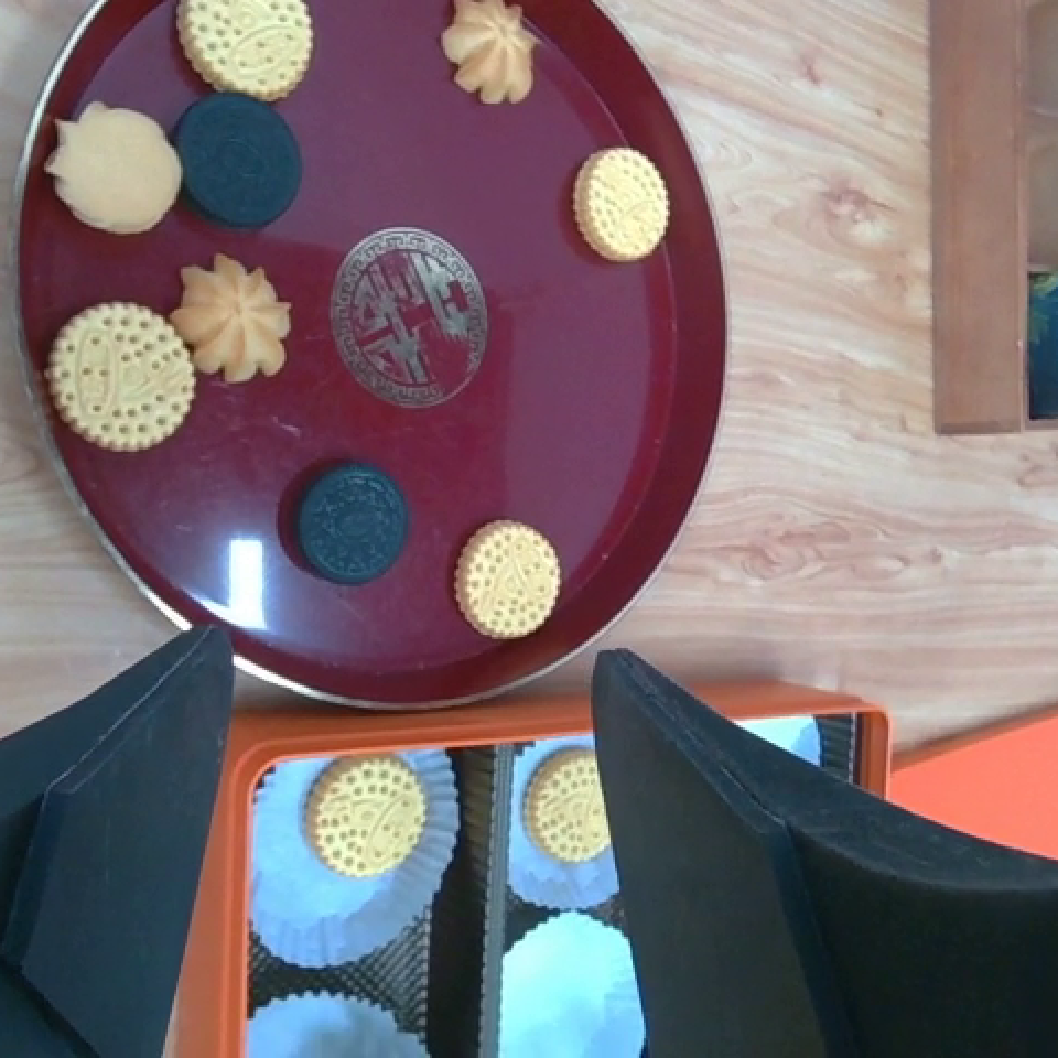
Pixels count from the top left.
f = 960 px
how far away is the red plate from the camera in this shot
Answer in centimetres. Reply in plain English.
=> About 41.2 centimetres from the camera.
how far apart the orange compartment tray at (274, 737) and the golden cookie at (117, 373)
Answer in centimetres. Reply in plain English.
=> roughly 13.1 centimetres
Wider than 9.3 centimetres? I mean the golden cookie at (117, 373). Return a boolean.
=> False
